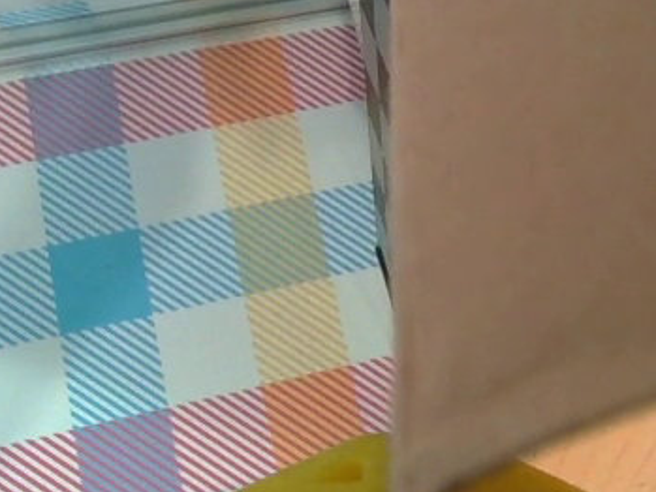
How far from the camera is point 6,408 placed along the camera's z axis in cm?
71.3

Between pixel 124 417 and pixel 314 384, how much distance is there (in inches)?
6.99

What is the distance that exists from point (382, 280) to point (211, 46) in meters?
0.303

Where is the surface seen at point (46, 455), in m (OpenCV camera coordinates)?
(-0.254, 0.189, 0.708)

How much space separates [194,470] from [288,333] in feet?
0.493

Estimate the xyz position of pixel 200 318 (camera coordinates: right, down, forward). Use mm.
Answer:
(-121, 68, 730)

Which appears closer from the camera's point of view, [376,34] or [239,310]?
[376,34]

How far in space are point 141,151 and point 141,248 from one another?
0.099 meters

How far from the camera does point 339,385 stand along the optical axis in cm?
72.3

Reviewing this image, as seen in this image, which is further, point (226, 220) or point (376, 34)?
point (226, 220)

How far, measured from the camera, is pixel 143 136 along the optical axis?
758 mm

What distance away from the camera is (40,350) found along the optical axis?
0.722m

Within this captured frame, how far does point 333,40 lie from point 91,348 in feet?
1.288

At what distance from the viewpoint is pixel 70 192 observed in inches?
29.39

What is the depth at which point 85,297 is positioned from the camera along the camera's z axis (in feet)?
2.398

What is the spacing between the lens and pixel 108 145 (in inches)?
29.73

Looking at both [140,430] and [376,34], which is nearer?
[376,34]

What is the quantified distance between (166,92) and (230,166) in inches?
4.03

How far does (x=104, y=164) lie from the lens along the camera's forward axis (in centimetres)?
75.2

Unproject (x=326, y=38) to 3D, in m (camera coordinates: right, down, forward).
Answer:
(-0.001, -0.222, 0.778)

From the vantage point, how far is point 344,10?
771 mm
